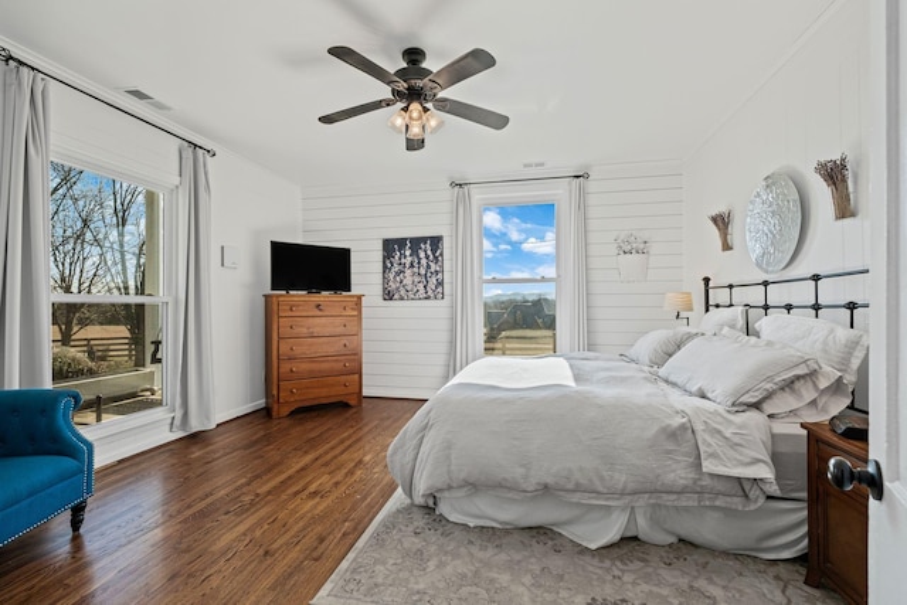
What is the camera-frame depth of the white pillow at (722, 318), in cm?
308.6
